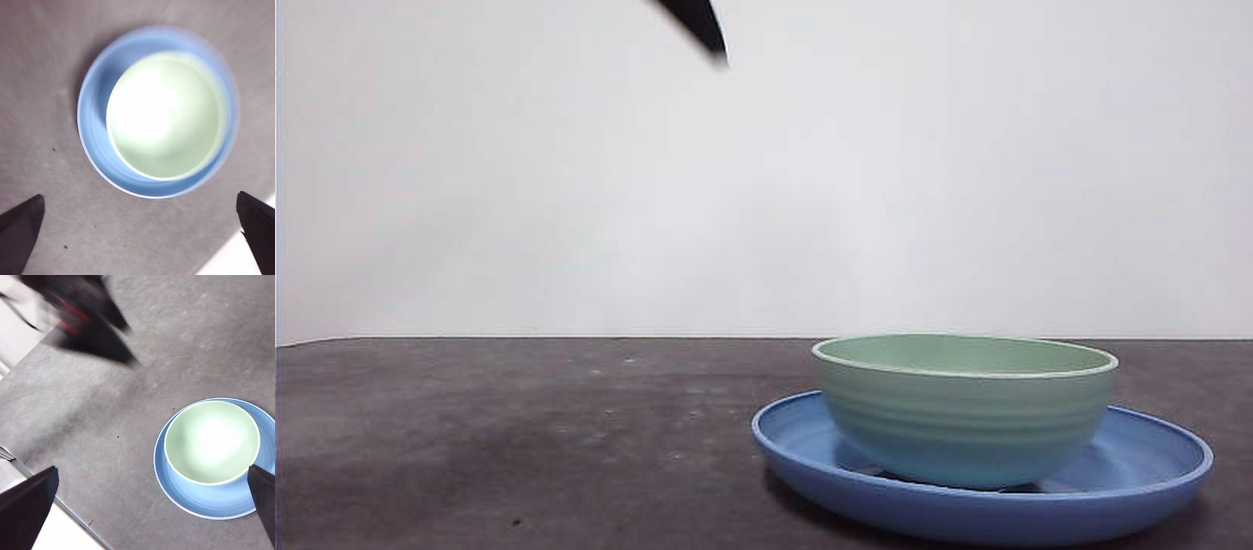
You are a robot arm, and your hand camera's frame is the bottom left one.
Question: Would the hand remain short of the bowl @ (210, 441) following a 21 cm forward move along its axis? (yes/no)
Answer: yes

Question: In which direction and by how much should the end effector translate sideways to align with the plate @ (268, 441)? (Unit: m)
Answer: right: 0.176 m

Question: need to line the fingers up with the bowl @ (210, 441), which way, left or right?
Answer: right

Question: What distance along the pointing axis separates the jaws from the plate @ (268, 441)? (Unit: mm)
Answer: 246 mm

